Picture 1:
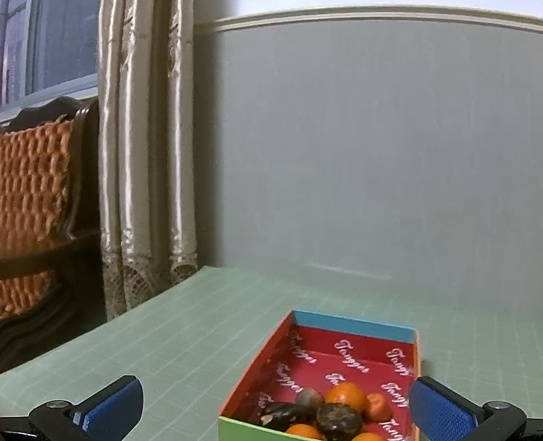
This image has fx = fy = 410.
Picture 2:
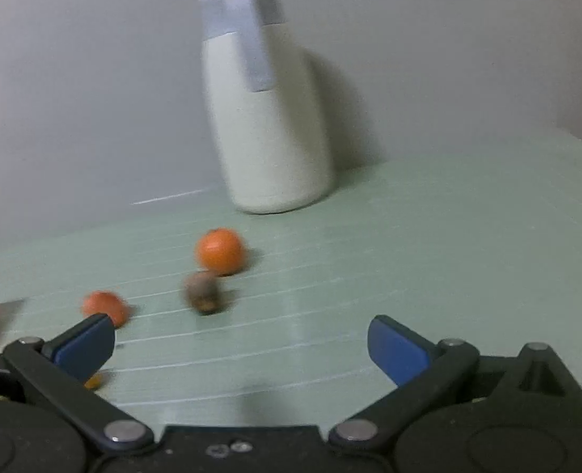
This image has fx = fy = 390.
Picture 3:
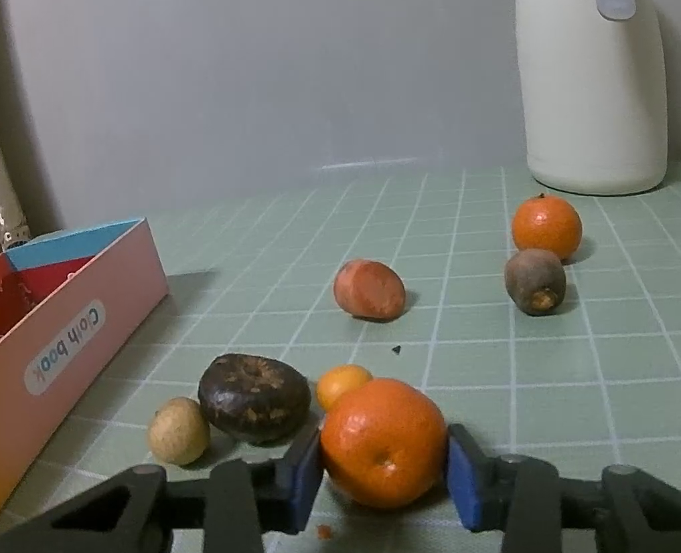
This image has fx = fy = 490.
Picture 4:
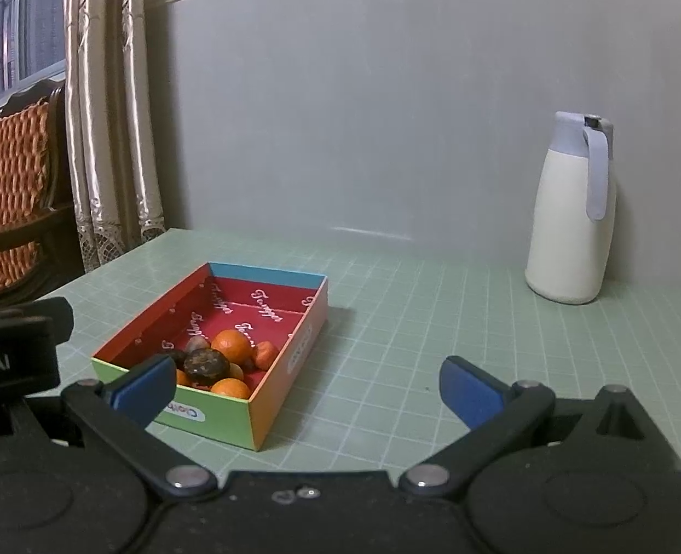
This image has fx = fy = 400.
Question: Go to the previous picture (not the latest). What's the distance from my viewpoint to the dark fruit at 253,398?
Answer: I'd say 17.8 centimeters.

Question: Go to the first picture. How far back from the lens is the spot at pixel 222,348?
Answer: Roughly 52.2 centimeters from the viewpoint.

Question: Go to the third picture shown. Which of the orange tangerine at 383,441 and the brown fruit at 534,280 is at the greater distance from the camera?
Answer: The brown fruit.

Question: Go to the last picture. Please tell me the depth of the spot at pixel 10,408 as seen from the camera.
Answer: Around 6.5 centimeters.

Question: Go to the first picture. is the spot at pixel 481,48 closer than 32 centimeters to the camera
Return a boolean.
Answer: false

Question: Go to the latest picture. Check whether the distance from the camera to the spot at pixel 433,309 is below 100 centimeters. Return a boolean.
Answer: true

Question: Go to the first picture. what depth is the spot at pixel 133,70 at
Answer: The camera is 75.4 centimeters from the spot at pixel 133,70.

